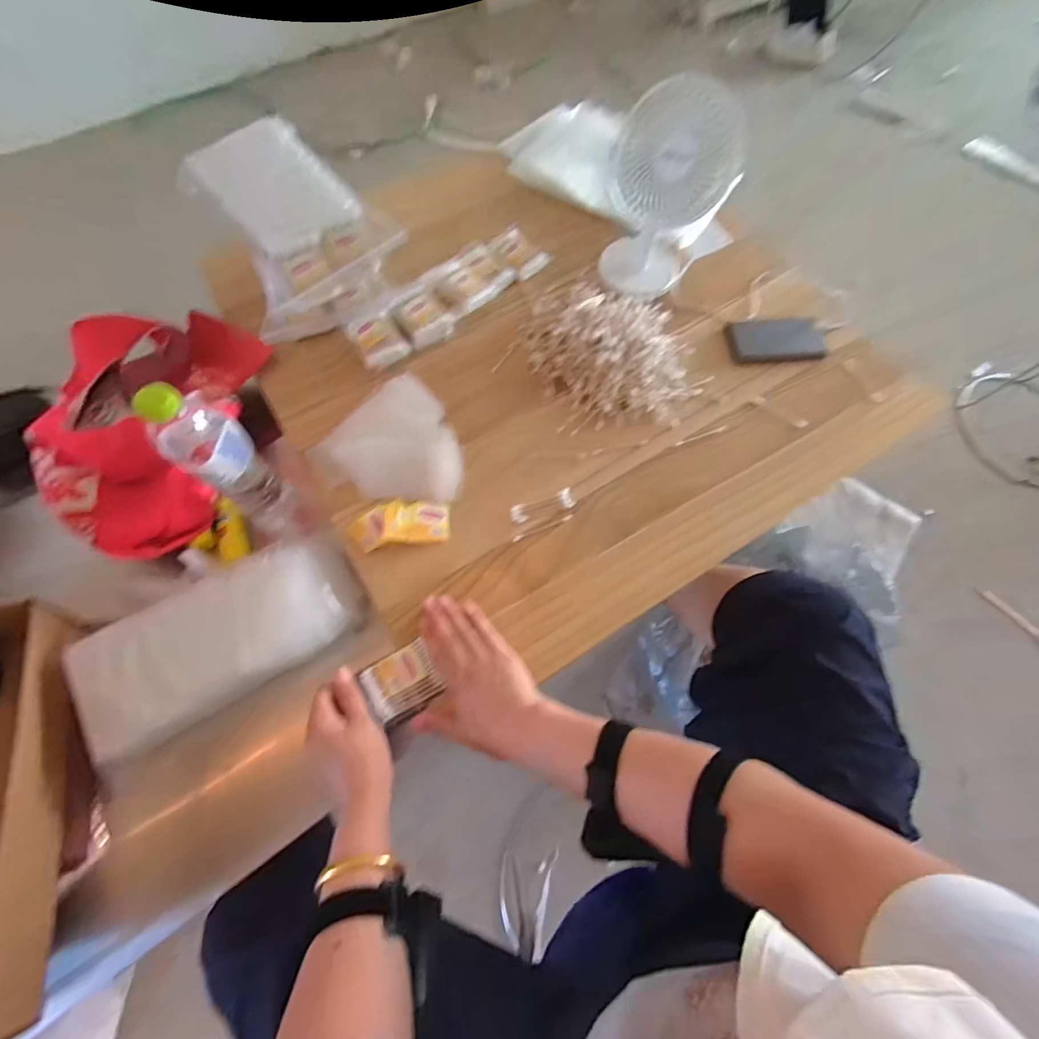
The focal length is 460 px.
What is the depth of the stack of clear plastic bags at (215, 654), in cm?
49.2
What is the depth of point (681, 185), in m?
0.552
